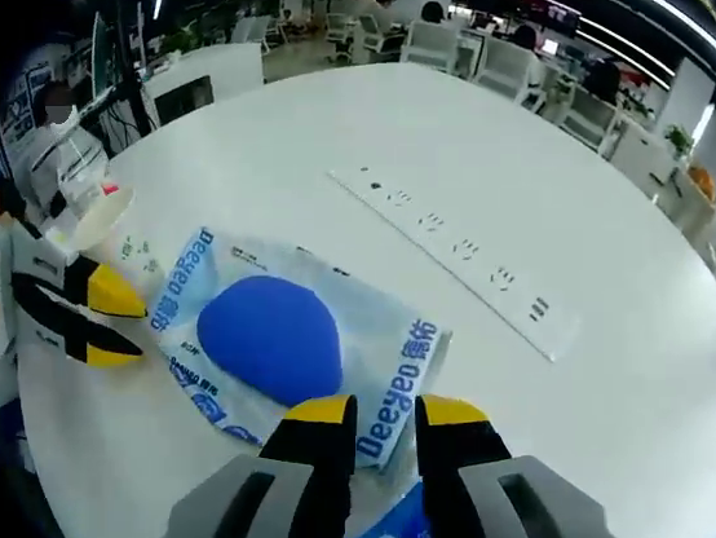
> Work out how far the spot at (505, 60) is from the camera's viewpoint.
roughly 152 cm
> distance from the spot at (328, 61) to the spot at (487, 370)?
roughly 459 cm
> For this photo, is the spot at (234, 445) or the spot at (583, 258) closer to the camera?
the spot at (234, 445)
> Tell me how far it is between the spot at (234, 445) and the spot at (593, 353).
roughly 29 cm
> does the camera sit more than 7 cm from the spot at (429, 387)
yes
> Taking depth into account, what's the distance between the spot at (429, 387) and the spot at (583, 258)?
roughly 24 cm
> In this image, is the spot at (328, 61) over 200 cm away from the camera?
yes
